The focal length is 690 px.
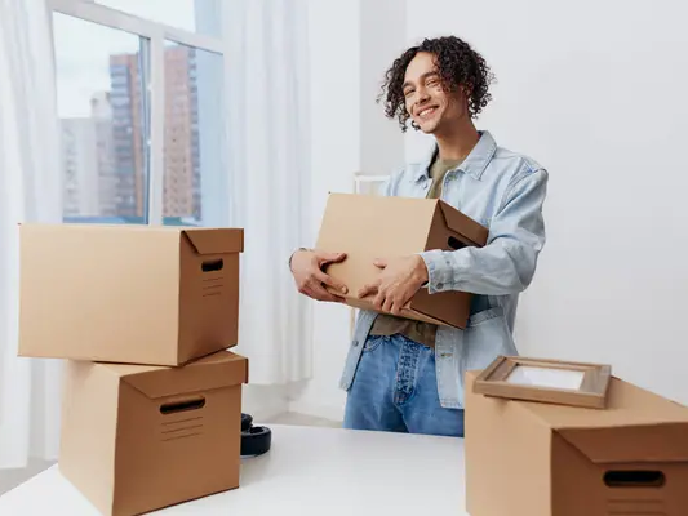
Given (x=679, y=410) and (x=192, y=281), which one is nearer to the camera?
(x=679, y=410)

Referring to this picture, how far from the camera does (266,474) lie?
116 cm

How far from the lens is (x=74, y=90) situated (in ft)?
8.21

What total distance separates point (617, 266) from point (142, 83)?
206 cm

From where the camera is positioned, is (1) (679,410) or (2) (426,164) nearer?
(1) (679,410)

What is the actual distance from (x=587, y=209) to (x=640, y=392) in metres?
2.17

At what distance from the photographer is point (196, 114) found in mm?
3092

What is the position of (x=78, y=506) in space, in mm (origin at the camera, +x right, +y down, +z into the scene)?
(-387, 362, 1020)

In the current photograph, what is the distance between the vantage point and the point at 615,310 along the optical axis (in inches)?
111

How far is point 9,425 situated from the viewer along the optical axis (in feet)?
6.46

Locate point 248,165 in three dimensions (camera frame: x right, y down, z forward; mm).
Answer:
(-426, -412, 3105)

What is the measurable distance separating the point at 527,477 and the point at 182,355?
0.53 m

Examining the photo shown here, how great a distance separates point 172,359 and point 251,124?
86.1 inches

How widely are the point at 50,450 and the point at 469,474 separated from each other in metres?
1.54

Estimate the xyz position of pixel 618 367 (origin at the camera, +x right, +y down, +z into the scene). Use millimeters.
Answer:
(1113, 442, 2789)

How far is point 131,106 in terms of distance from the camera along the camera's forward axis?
2.76 metres

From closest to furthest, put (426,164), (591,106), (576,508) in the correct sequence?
(576,508)
(426,164)
(591,106)

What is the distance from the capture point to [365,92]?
10.8 feet

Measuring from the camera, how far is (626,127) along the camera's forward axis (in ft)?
9.02

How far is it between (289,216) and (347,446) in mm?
2090

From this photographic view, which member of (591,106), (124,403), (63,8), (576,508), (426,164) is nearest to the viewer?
(576,508)

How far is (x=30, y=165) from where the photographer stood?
2.04 m

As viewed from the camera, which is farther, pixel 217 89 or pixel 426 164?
pixel 217 89
